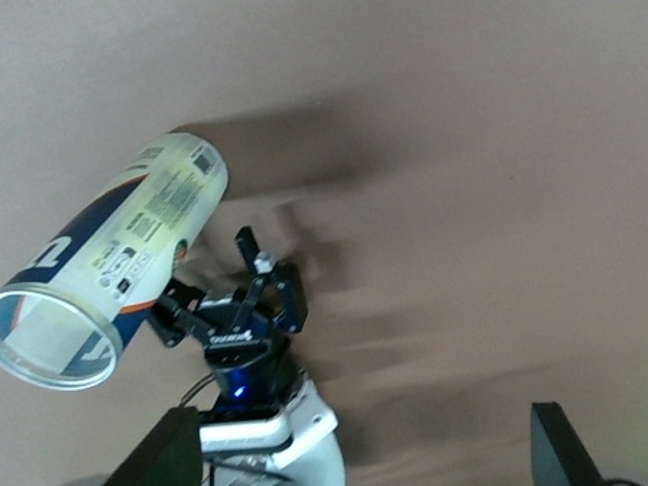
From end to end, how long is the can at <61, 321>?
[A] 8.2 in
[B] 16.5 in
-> [A] 8.2 in
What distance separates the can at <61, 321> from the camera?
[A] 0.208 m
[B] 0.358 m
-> [B] 0.358 m
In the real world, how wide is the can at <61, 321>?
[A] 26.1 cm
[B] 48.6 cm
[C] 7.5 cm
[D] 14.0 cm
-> [C] 7.5 cm
